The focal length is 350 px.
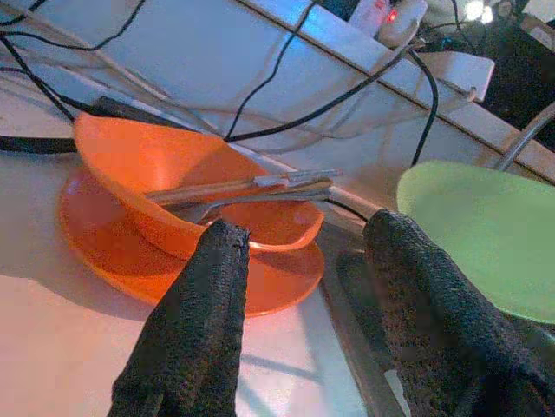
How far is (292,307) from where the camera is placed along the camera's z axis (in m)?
0.287

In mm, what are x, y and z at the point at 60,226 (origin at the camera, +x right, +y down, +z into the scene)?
(-145, 9, 232)

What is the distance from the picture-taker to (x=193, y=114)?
0.448 meters

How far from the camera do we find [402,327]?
0.250ft

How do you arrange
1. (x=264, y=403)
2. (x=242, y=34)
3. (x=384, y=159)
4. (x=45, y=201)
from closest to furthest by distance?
(x=264, y=403) < (x=45, y=201) < (x=242, y=34) < (x=384, y=159)

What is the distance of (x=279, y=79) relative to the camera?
438 millimetres

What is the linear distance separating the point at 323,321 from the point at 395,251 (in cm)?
22.1

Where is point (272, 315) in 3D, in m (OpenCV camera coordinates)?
(-0.005, 0.078, 0.266)

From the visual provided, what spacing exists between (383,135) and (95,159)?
1.301 feet

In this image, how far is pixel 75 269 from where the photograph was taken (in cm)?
20.7

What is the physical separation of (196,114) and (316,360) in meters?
0.333

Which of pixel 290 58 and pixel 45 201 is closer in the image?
pixel 45 201

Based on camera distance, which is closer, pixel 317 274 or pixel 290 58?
pixel 317 274

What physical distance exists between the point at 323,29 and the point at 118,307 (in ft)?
1.239

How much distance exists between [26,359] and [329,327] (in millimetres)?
203

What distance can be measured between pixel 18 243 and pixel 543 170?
675 millimetres

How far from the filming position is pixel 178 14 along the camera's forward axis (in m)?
0.395

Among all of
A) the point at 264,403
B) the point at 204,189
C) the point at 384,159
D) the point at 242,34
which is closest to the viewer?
the point at 264,403

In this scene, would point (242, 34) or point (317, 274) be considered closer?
point (317, 274)

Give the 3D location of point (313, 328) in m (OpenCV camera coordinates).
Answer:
(0.027, 0.091, 0.275)

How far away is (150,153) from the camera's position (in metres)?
0.297

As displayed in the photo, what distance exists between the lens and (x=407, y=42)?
437 mm

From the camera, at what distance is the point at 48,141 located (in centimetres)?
29.7
